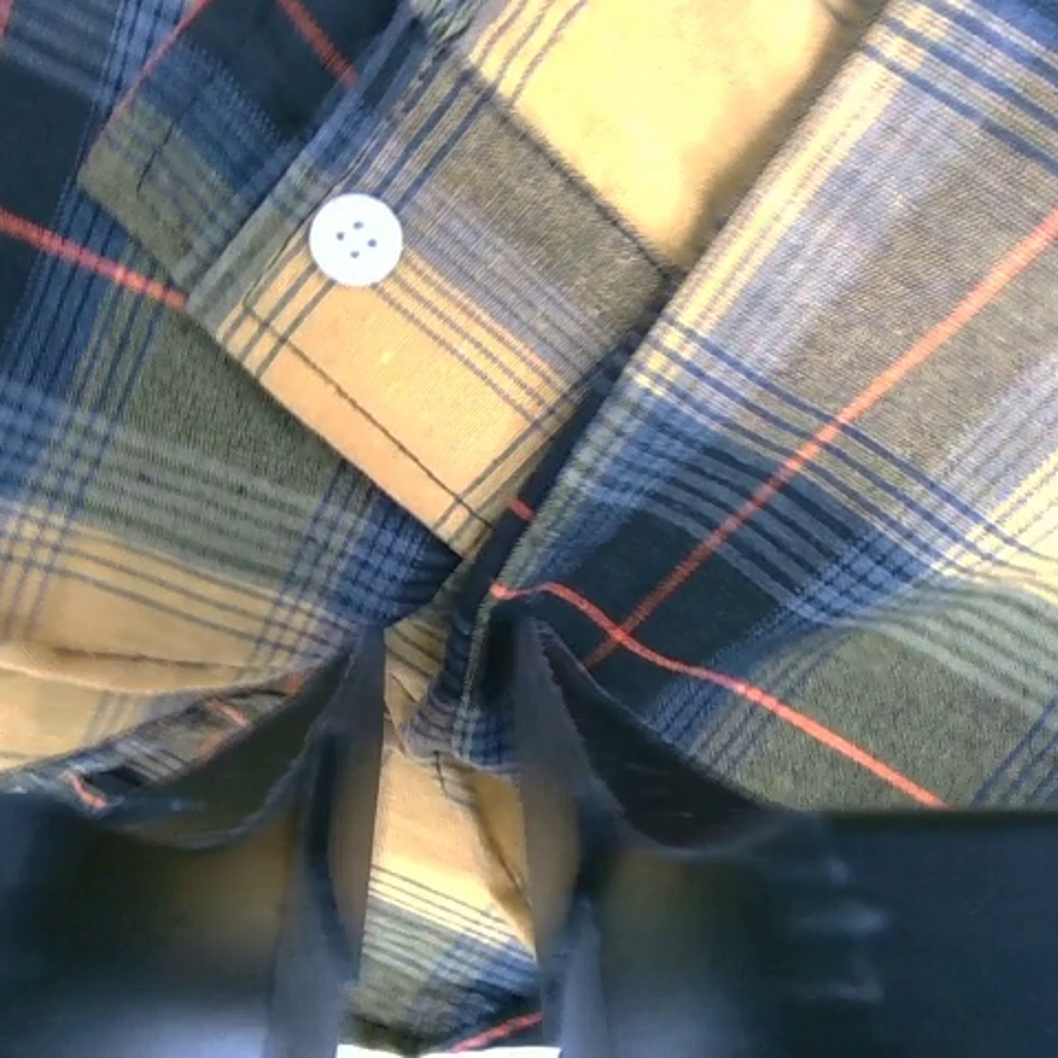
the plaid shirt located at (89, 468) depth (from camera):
0.14 metres
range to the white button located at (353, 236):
0.12 metres
